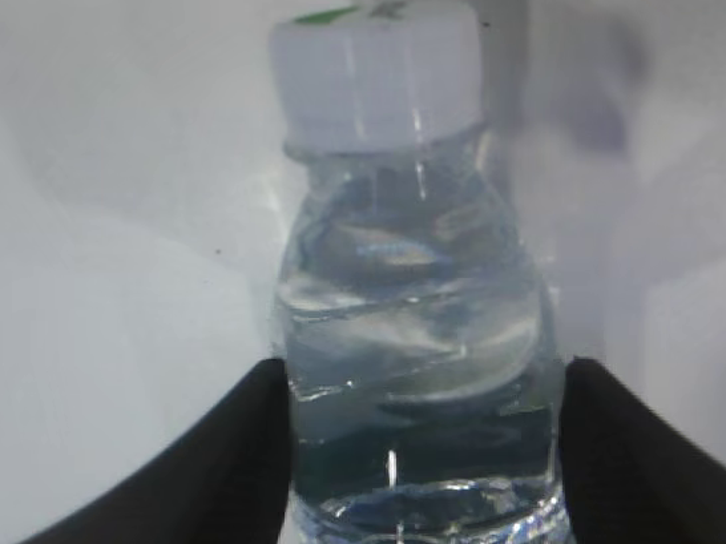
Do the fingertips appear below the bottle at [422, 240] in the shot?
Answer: Yes
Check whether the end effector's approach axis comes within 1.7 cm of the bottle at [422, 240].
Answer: No
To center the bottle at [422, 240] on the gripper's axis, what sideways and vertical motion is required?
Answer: 0.1 cm to the left; 2.7 cm up
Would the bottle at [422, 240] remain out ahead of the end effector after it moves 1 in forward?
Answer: No
